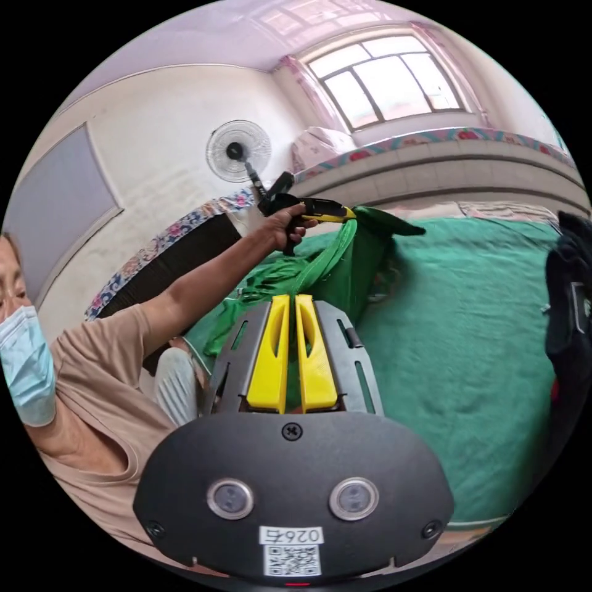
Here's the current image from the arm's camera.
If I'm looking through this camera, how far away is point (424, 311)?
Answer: Roughly 39.3 centimeters.
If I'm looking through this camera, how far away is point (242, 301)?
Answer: Roughly 92.5 centimeters.
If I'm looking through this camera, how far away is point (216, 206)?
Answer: Roughly 166.6 centimeters.
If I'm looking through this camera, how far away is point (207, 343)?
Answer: Roughly 79.6 centimeters.
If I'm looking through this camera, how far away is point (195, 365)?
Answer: Roughly 73.8 centimeters.
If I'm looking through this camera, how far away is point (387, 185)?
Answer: Roughly 139.5 centimeters.
